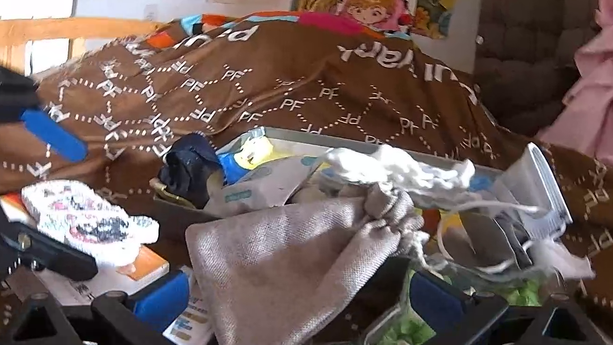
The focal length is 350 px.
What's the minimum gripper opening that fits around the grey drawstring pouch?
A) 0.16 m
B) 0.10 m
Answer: B
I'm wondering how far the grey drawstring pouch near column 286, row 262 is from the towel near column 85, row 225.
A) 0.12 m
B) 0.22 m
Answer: A
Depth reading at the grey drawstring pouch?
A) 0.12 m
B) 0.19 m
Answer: B
